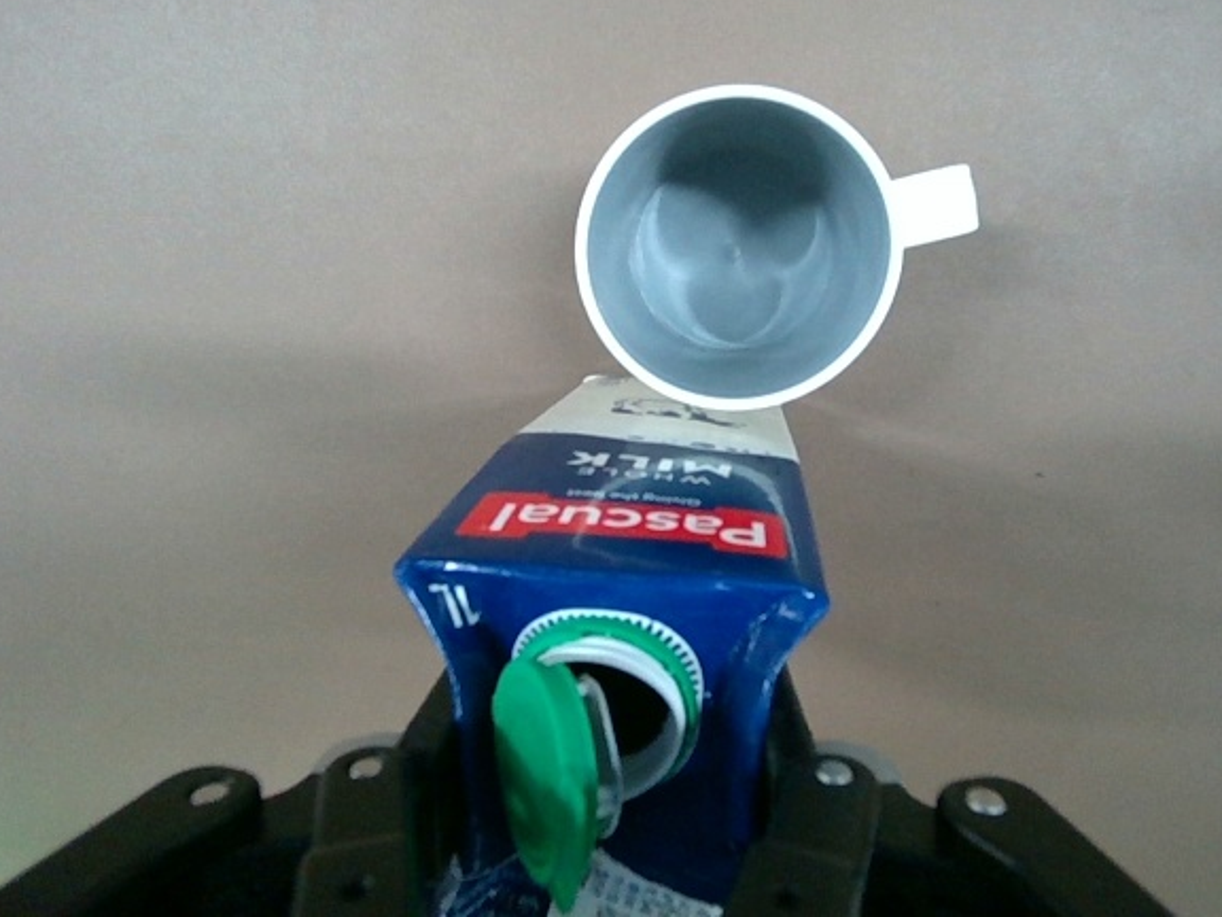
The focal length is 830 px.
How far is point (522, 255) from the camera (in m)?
0.31
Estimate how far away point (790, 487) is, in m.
0.18
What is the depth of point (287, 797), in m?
0.12
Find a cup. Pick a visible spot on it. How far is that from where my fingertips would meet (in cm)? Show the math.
Where the fingertips would meet: pixel (619, 727), depth ≈ 16.4 cm
Cup: pixel (745, 228), depth ≈ 29.5 cm
Ahead = object depth − fingertip depth = 29.5 − 16.4 = 13.1 cm
Right of the fingertips ≈ 3.7 cm
Down from the fingertips ≈ -13.0 cm
Total distance = √(ahead² + right² + down²) = √(13.1² + 3.7² + (-13.0)²) = 18.8 cm
